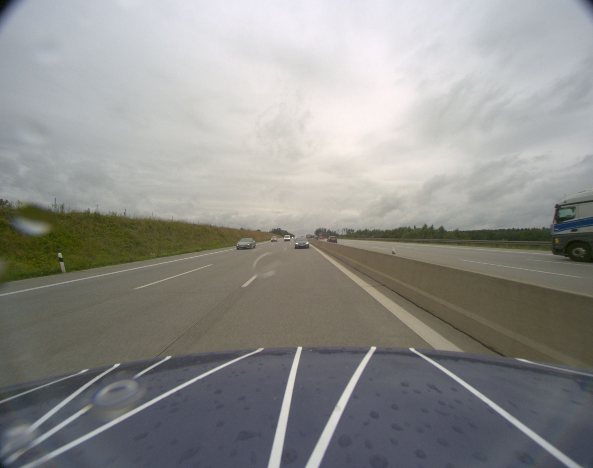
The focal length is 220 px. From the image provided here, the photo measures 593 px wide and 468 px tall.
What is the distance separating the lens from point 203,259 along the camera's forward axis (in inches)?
703

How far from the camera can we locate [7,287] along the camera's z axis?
352 inches

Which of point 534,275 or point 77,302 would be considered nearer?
point 77,302

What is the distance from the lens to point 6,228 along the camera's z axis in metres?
14.8

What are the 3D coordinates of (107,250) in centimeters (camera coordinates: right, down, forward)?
(-1682, 147, 1975)

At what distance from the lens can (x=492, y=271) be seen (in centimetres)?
994

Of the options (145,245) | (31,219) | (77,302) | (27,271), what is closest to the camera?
(77,302)

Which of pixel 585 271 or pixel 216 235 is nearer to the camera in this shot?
pixel 585 271

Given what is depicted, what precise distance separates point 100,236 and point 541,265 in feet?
107

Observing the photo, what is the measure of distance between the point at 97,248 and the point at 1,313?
1688cm

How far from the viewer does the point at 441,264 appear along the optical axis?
12.5 m

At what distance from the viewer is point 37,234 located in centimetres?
1615

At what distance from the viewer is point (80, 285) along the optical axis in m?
8.74

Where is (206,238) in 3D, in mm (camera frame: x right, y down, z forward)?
(-17192, 820, 41988)

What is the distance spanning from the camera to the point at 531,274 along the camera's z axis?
8900 mm

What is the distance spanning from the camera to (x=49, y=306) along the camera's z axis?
19.6 ft

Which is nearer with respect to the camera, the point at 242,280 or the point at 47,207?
the point at 242,280

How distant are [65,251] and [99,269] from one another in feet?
20.3

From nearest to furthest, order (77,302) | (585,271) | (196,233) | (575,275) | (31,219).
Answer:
(77,302) → (575,275) → (585,271) → (31,219) → (196,233)

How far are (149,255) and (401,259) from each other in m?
23.9

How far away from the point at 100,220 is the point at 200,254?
34.4 feet

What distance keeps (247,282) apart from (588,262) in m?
18.1

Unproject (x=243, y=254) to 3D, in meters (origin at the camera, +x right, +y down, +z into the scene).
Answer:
(-4.91, 1.97, 20.48)
